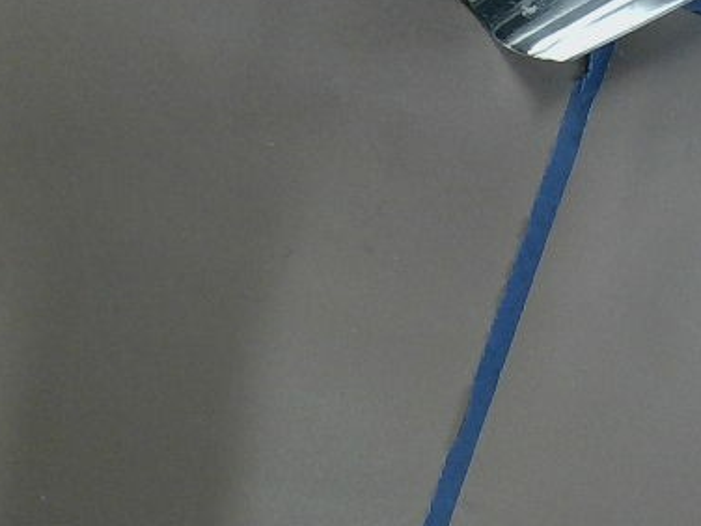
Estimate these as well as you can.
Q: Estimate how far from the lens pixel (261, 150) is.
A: Close to 0.346 m.
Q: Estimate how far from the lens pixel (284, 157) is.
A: Close to 0.346 m.
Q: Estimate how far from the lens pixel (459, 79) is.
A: Close to 0.341 m.
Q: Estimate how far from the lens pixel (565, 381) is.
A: Close to 0.350 m.
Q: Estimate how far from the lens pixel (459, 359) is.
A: Close to 0.351 m.
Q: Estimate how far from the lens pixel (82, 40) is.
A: Close to 0.344 m.
